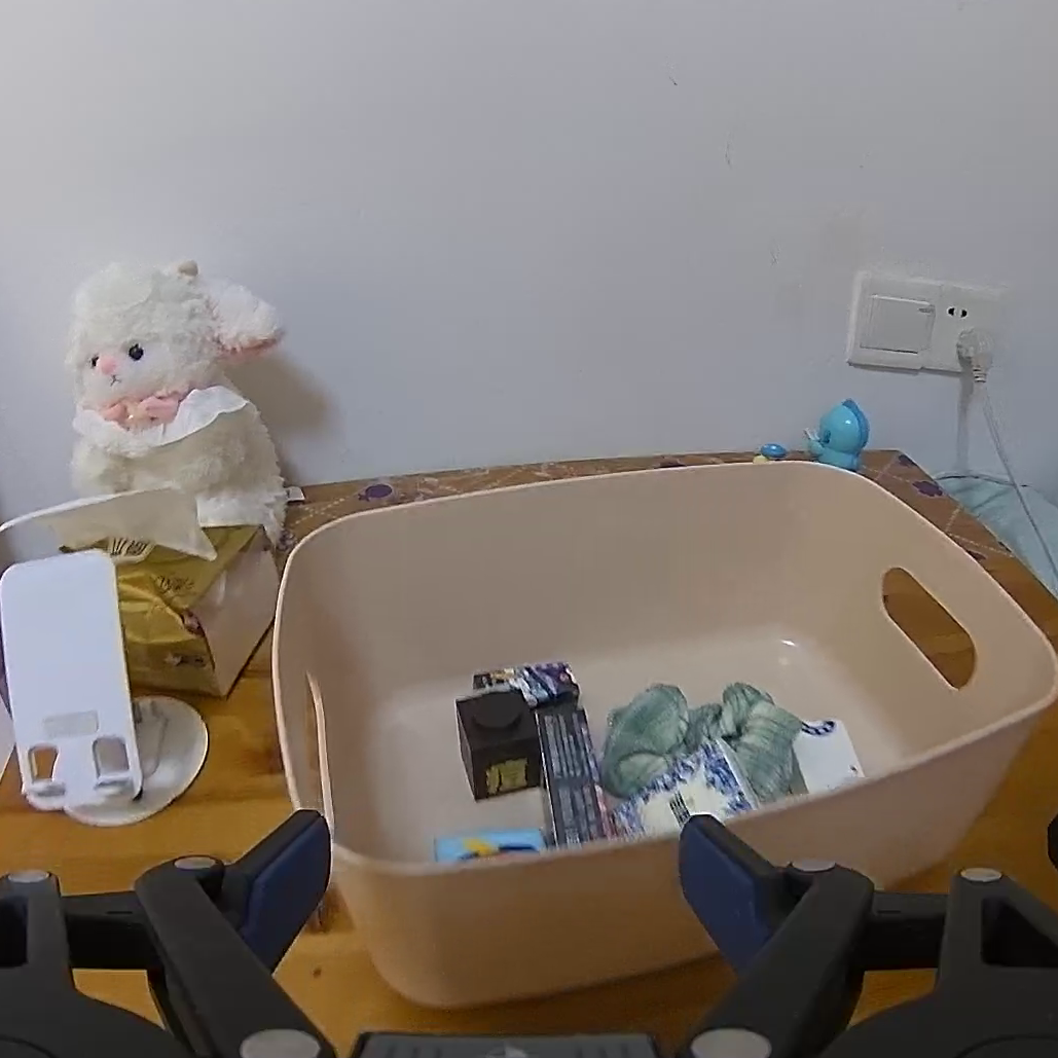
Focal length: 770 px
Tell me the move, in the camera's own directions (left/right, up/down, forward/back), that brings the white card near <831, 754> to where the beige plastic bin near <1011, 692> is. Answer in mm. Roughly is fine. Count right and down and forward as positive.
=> (70, -29, -44)
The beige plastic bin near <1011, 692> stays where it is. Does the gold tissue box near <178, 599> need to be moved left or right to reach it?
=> right
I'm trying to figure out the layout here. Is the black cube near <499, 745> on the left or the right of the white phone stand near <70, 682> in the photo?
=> right
